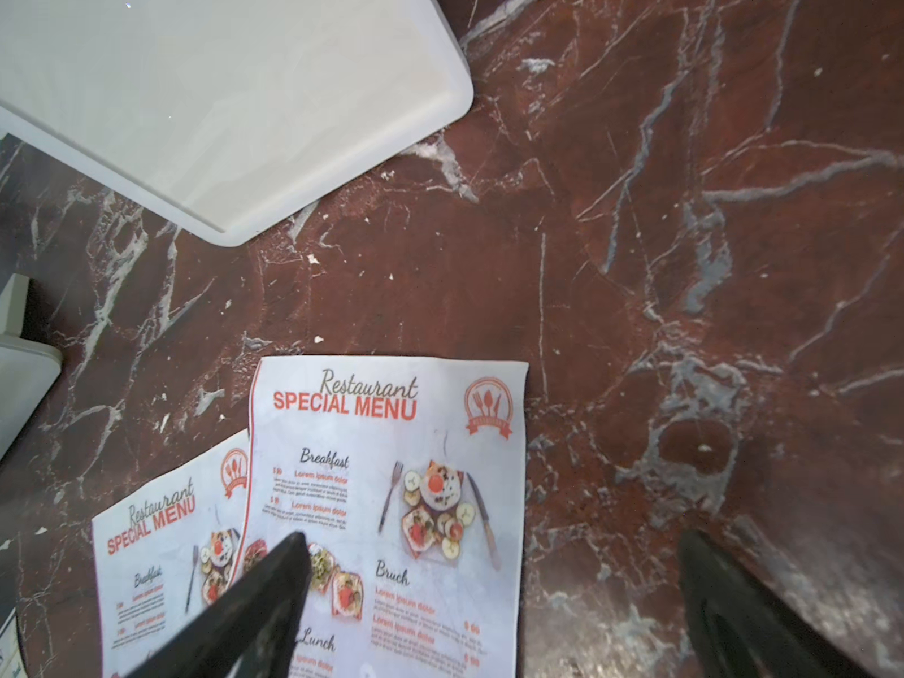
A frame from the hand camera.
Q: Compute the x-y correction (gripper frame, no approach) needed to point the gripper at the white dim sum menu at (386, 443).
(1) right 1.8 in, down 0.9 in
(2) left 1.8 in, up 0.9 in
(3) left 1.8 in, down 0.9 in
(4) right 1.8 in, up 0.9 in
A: (3)
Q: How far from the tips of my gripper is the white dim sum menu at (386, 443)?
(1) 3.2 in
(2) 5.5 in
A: (1)
